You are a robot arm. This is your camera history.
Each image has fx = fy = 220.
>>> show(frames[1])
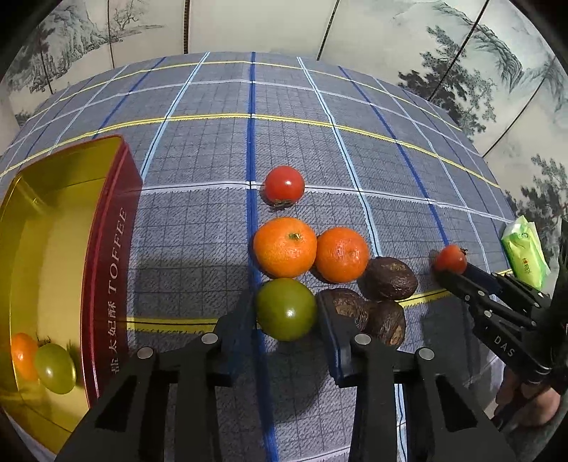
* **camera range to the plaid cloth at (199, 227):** 15.1 cm.
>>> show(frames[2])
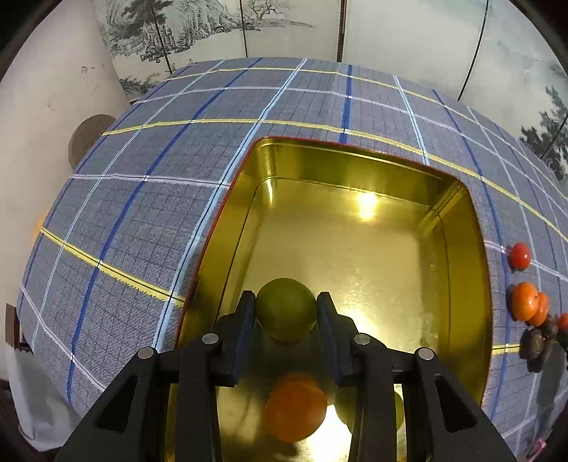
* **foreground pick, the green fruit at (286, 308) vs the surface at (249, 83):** The green fruit at (286, 308).
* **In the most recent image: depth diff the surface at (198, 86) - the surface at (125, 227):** 14.0 cm.
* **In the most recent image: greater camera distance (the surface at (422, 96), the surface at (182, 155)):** The surface at (422, 96).
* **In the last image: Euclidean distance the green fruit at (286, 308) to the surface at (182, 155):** 21.0 cm.
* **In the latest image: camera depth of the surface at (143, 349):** 6.2 cm.
